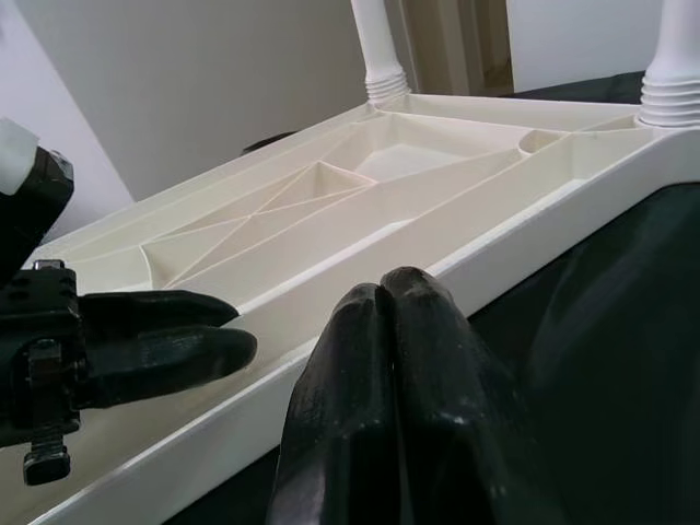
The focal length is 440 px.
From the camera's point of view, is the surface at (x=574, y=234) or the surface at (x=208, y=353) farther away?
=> The surface at (x=574, y=234)
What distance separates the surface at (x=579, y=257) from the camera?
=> 22.2 cm
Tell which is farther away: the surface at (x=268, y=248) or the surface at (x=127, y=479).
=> The surface at (x=268, y=248)
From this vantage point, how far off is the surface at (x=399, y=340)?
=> 7.0 cm
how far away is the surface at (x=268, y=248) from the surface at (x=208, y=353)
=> 10.9 cm
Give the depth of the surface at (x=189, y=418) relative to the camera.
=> 18.0 cm
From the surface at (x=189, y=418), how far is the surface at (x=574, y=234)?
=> 19.6 cm
